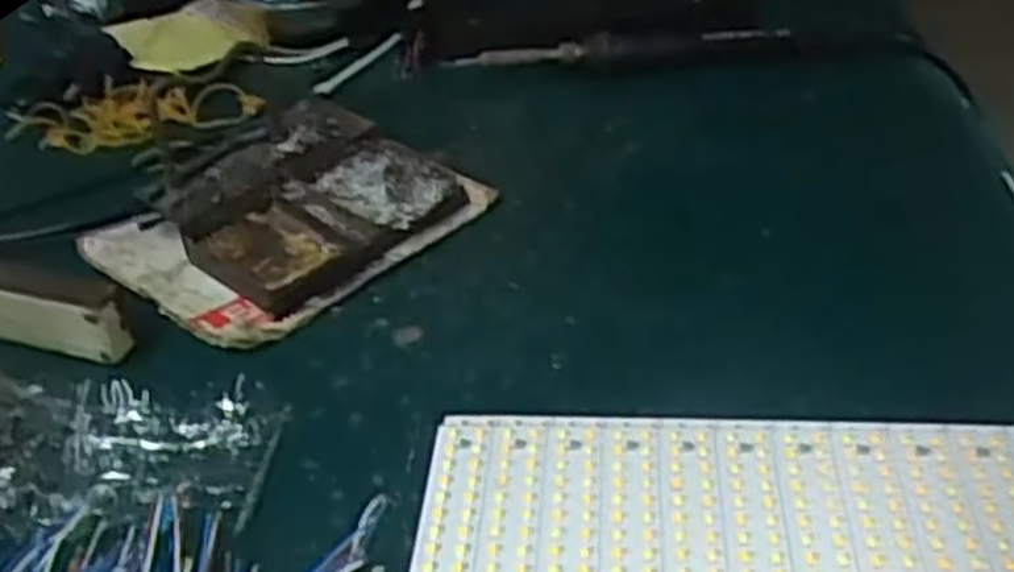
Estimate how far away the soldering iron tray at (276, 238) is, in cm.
46.3
